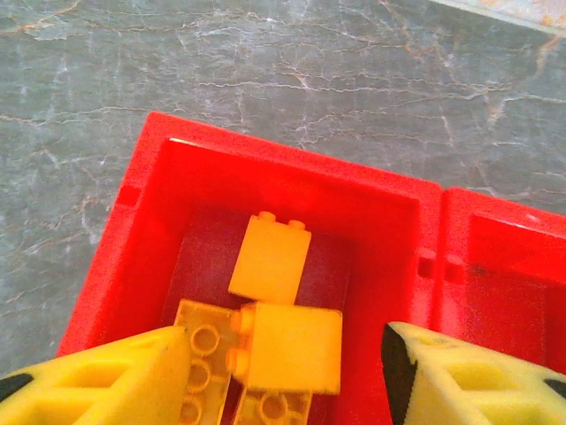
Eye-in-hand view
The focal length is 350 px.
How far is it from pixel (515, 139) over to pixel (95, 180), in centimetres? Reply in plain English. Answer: Pixel (515, 139) and pixel (95, 180) are 27.7 centimeters apart.
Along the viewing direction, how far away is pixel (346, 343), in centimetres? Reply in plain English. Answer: The camera sees pixel (346, 343) at a depth of 17.7 centimeters.
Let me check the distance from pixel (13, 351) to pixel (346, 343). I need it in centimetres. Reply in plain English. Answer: The distance from pixel (13, 351) to pixel (346, 343) is 17.0 centimeters.
